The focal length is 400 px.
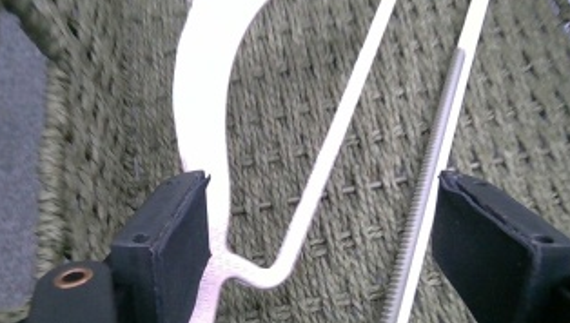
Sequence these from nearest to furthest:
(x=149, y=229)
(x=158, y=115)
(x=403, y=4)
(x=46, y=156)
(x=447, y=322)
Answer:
1. (x=149, y=229)
2. (x=46, y=156)
3. (x=447, y=322)
4. (x=158, y=115)
5. (x=403, y=4)

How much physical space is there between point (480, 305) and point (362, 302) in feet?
0.312

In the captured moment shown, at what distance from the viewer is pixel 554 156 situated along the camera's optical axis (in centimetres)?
19.5

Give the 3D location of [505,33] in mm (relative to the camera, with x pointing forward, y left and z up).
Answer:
(224, -124, 72)

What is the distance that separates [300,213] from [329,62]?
0.086 m

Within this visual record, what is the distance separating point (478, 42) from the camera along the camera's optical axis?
0.222 metres

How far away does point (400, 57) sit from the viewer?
21.8cm

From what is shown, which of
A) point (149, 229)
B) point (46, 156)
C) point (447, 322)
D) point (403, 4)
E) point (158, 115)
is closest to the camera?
point (149, 229)

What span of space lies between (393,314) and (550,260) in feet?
0.368

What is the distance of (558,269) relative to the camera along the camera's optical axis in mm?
66

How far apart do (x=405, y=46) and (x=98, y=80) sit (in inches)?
6.22

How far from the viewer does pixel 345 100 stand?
0.668 ft

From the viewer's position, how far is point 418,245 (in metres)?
0.178

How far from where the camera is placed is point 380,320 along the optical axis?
0.550 feet

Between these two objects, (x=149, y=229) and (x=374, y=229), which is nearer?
(x=149, y=229)

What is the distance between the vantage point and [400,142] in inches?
7.86

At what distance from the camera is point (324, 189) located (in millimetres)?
190

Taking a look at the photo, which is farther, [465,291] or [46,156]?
[46,156]

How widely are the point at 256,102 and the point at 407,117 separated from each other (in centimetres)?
7.8

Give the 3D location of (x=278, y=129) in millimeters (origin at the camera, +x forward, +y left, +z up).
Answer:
(201, 3, 16)

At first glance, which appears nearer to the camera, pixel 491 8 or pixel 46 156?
pixel 46 156

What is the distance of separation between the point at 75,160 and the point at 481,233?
0.410 feet

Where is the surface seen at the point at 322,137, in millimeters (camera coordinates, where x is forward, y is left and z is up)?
(200, -19, 12)
